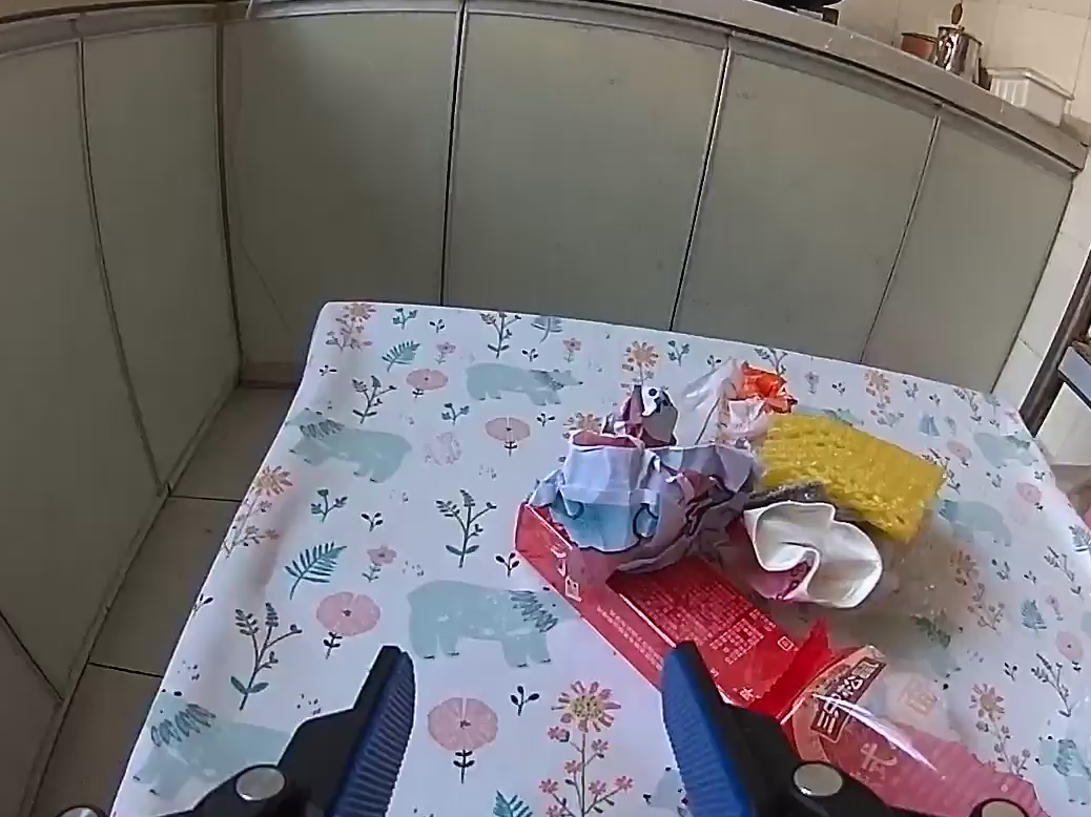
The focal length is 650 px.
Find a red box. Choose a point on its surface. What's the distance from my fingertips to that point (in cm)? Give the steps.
Where the fingertips would meet: at (540, 668), depth ≈ 13.1 cm
Red box: at (683, 602), depth ≈ 22.2 cm
Forward = object depth − fingertip depth = 22.2 − 13.1 = 9.1 cm
Right of the fingertips ≈ 5.0 cm
Down from the fingertips ≈ 0.1 cm
Distance = √(forward² + right² + down²) = √(9.1² + 5.0² + 0.1²) = 10.4 cm
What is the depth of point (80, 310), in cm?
56.7
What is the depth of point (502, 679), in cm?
21.8
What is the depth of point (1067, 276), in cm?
90.6
